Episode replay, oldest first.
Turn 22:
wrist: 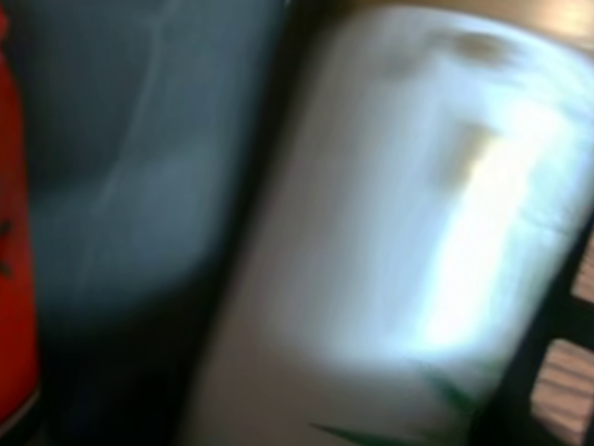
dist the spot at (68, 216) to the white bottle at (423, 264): 6.7 cm
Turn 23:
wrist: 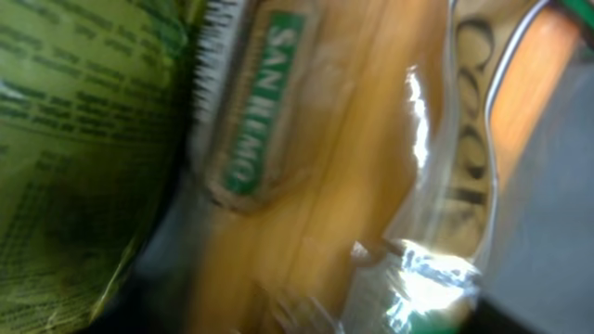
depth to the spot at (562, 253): 12.5 cm
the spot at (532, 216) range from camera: 12.3 cm
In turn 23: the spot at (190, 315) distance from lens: 6.8 cm
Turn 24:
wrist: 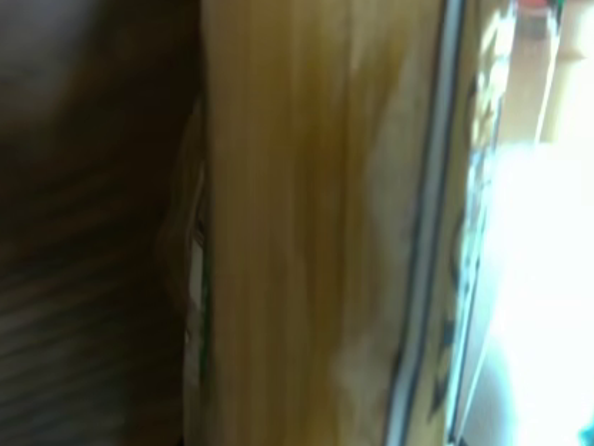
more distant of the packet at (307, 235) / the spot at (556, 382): The spot at (556, 382)
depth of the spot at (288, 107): 5.6 cm
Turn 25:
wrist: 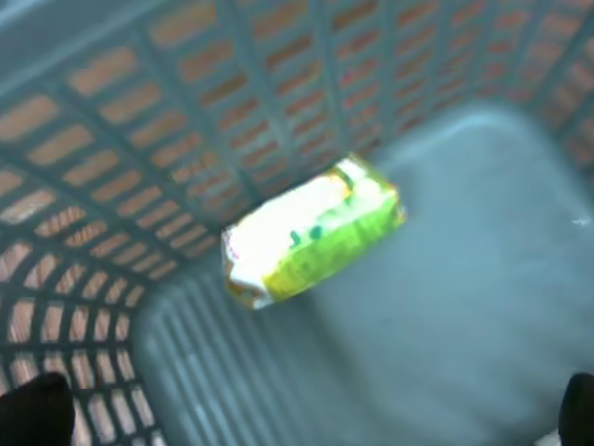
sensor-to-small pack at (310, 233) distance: 30.7 cm
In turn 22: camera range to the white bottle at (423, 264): 6.6 cm
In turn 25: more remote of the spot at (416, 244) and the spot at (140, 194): The spot at (416, 244)
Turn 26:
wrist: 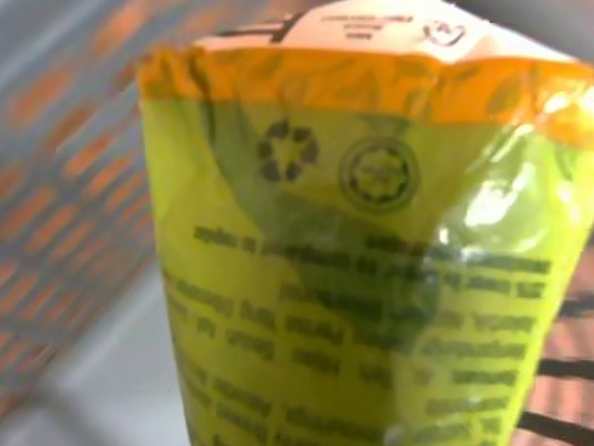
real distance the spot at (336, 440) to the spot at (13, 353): 27.5 cm
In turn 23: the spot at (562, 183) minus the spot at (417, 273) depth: 5.2 cm
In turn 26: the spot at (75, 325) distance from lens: 30.2 cm
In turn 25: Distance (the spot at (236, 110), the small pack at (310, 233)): 10.1 cm
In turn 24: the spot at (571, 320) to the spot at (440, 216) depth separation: 9.3 cm
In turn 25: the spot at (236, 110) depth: 24.1 cm
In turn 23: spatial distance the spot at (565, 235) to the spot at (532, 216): 1.6 cm
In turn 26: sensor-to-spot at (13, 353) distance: 26.5 cm
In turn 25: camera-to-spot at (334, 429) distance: 32.8 cm
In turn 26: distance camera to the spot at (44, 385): 31.5 cm
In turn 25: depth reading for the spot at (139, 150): 23.2 cm
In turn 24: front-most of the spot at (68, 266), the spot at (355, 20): The spot at (355, 20)
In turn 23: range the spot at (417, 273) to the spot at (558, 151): 9.6 cm
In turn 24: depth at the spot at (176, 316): 11.9 cm
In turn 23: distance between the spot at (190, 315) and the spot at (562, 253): 14.7 cm
